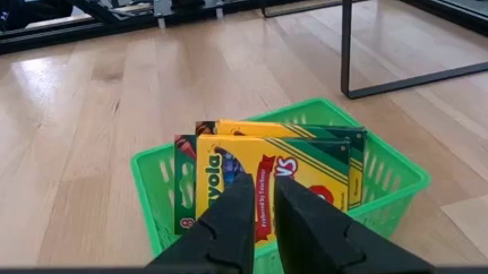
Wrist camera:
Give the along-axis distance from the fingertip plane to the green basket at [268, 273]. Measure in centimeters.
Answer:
About 6.5 cm
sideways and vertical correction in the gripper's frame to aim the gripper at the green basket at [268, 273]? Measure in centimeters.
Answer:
Right 0.9 cm and down 8.9 cm
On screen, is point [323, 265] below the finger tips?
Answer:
Yes
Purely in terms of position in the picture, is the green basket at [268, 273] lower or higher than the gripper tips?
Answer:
Lower
